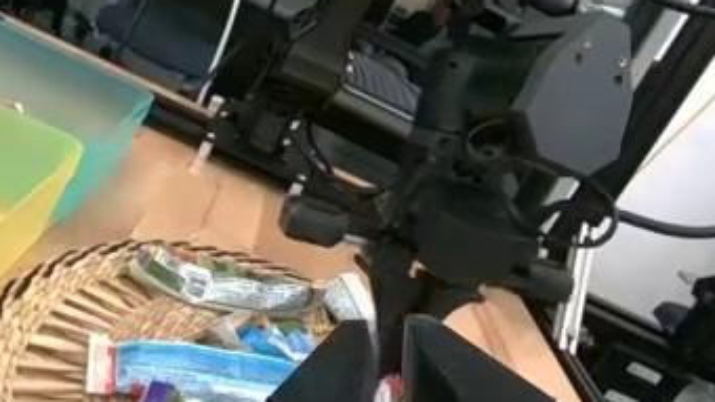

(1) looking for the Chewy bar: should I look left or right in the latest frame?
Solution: left
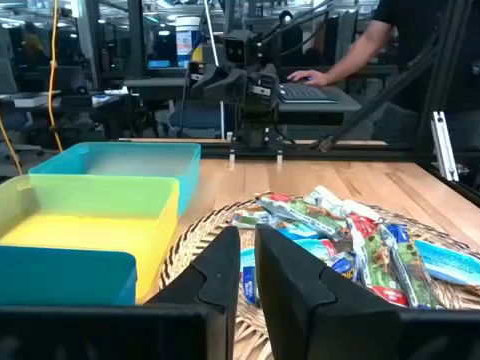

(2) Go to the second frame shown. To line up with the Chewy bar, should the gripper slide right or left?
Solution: right
